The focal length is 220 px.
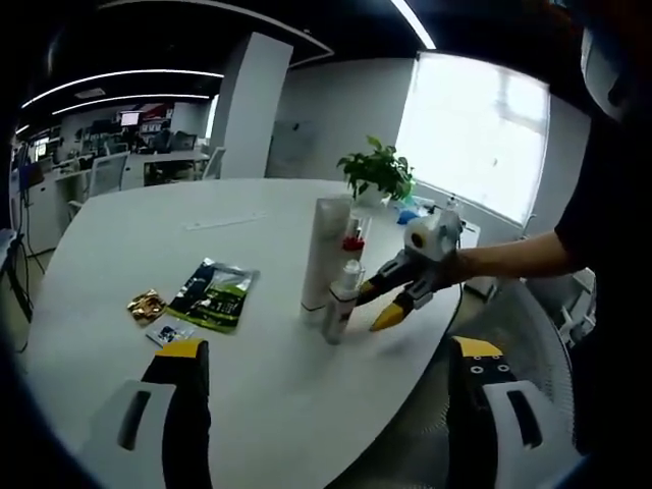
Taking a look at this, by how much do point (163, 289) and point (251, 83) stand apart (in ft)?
9.968

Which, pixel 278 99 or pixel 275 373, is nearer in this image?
pixel 275 373

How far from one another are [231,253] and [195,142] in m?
3.561

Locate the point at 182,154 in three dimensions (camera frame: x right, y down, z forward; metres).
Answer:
(-1.915, -1.172, 2.141)

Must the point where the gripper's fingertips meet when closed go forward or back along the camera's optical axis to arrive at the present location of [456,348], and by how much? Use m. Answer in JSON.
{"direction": "back", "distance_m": 0.034}

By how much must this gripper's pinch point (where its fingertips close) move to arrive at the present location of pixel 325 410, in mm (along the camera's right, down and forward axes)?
(-3, 132, 63)

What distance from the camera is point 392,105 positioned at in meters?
2.241

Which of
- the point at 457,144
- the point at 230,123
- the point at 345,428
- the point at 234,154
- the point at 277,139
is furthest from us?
the point at 277,139

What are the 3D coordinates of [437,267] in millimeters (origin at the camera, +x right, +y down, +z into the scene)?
(158, 33, 289)

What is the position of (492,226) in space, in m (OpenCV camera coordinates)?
(1.716, -0.190, 1.806)

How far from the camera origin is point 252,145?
8.796 feet

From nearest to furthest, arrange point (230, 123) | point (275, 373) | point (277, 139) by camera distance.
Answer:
1. point (275, 373)
2. point (230, 123)
3. point (277, 139)

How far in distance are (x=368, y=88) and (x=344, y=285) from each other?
3.098 metres

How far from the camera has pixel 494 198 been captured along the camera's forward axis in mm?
1773

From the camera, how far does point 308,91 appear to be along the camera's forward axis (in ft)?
9.791

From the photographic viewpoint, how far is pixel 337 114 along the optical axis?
2754 mm

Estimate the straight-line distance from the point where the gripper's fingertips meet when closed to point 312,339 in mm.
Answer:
178

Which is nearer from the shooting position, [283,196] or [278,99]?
[283,196]

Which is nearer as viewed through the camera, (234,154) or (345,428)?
(345,428)

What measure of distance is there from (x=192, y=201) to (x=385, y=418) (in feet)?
2.715

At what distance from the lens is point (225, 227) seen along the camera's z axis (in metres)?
0.535

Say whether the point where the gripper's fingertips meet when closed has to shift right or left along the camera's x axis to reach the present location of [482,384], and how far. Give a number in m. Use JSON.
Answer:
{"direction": "right", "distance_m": 0.062}

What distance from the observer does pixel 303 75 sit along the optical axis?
2.986 meters

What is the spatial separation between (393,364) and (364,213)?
75.0cm

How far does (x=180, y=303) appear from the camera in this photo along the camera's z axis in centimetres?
26.5

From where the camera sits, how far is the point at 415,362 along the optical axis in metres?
0.268

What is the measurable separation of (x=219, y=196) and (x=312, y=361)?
0.754 meters
